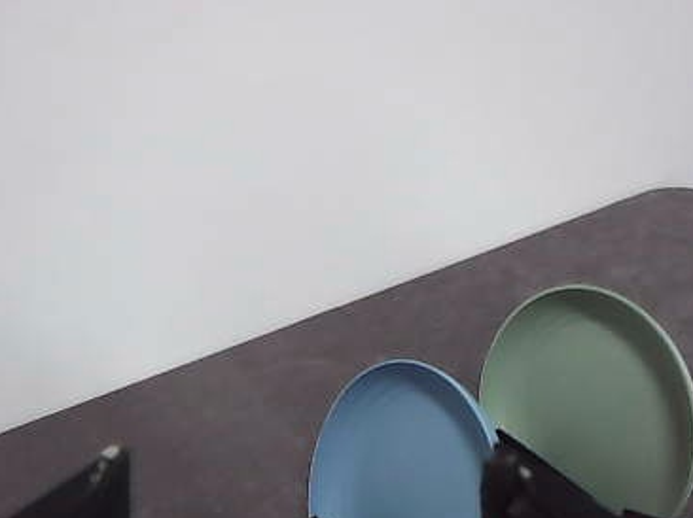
(1) So how far away from us is the point at (534, 384) in this picture?
Solution: 663mm
(2) So how far away from us is the point at (360, 290) in this picture?
Solution: 1014mm
(3) So how far away from us is the point at (572, 259) in this picture?
Solution: 1042mm
